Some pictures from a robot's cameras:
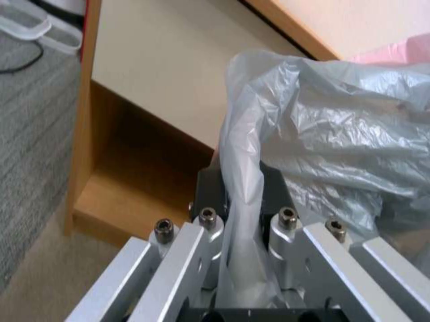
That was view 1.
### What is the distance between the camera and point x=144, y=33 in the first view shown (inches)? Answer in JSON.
{"result_in": 9.8}

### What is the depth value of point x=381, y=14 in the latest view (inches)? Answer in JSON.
{"result_in": 21.8}

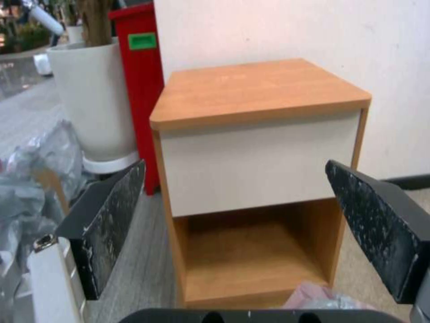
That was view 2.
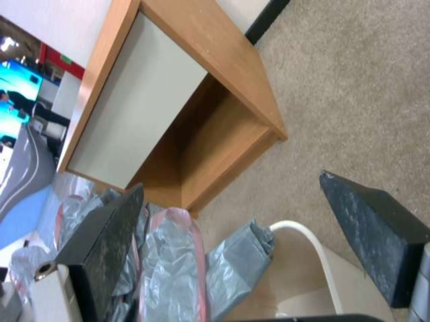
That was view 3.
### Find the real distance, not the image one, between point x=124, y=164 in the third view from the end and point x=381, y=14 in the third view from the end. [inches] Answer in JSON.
{"result_in": 27.5}

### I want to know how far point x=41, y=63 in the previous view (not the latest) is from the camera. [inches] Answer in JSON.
{"result_in": 123.3}

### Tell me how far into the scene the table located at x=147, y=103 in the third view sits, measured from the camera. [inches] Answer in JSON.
{"result_in": 18.2}

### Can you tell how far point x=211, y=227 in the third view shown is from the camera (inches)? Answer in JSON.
{"result_in": 28.2}

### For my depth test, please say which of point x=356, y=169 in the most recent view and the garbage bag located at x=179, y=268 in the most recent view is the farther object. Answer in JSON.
{"result": "point x=356, y=169 in the most recent view"}

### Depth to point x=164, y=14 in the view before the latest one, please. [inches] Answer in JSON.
{"result_in": 24.5}

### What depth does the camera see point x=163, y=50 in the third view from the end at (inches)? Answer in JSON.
{"result_in": 10.1}

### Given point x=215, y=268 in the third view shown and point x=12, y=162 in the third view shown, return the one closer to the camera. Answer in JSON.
{"result": "point x=215, y=268 in the third view shown"}

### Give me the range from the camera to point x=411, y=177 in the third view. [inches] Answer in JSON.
{"result_in": 15.3}

